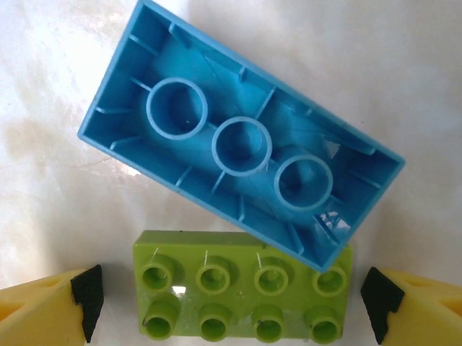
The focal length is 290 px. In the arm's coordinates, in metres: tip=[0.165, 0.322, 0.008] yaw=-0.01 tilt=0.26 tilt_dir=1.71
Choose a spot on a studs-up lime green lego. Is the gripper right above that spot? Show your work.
Studs-up lime green lego: pixel (238, 298)
Spot straight below the gripper: (233, 283)
Offset right in the image ≈ 0.002 m
Offset up in the image ≈ 0.000 m
Image right, in the arm's axes = (cos(yaw), sin(yaw)) = (cos(-0.01), sin(-0.01)) = (1.000, -0.010)
Image up, in the arm's axes = (-sin(yaw), cos(yaw)) = (0.010, 1.000)
Move = offset right × image right + offset up × image up = 0.002 × (1.000, -0.010) + 0.000 × (0.010, 1.000) = (0.002, 0.000) m
Target = tip + move = (0.165, 0.322) + (0.002, 0.000) = (0.167, 0.322) m
Length of the move = √(0.002² + 0.000²) = 0.002 m
Lined up (within 0.02 m)? 0.002 < 0.02, so yes
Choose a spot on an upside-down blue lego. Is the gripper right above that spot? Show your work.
Upside-down blue lego: pixel (238, 151)
Spot straight below the gripper: (233, 283)
Offset right in the image ≈ 0.002 m
Offset up in the image ≈ 0.044 m
Image right, in the arm's axes = (cos(yaw), sin(yaw)) = (cos(-0.01), sin(-0.01)) = (1.000, -0.010)
Image up, in the arm's axes = (-sin(yaw), cos(yaw)) = (0.010, 1.000)
Move = offset right × image right + offset up × image up = 0.002 × (1.000, -0.010) + 0.044 × (0.010, 1.000) = (0.002, 0.044) m
Target = tip + move = (0.165, 0.322) + (0.002, 0.044) = (0.167, 0.366) m
Length of the move = √(0.002² + 0.044²) = 0.044 m
Lined up (within 0.02 m)? 0.044 ≥ 0.02, so no
